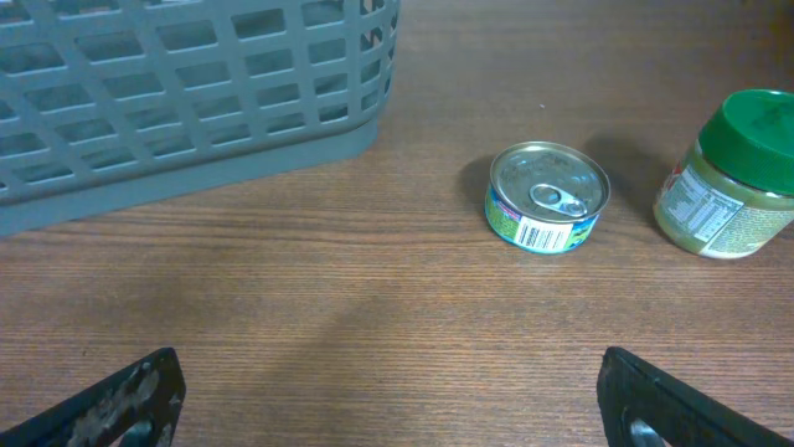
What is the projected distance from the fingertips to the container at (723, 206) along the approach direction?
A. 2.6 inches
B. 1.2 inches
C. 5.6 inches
C

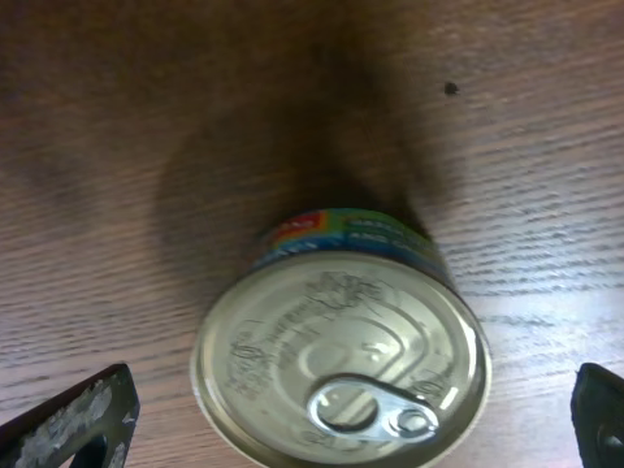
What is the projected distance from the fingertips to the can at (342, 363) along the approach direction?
0.5 inches

